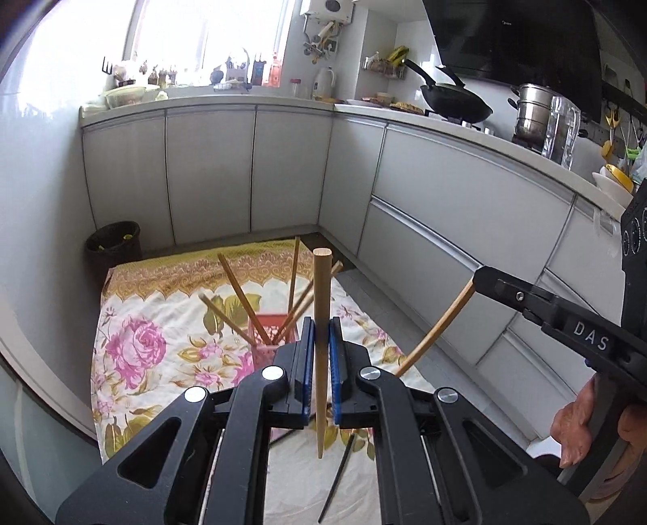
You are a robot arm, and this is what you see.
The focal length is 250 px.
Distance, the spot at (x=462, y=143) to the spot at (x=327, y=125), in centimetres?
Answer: It comes to 74.0 centimetres.
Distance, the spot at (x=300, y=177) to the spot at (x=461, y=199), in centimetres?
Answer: It comes to 82.2 centimetres.
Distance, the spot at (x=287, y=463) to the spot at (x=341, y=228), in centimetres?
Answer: It comes to 111.8 centimetres.
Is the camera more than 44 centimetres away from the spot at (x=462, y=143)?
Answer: yes
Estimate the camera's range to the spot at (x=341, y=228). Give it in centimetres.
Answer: 127.7 centimetres, roughly.
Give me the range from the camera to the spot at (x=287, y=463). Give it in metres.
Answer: Somewhere near 0.275 metres.
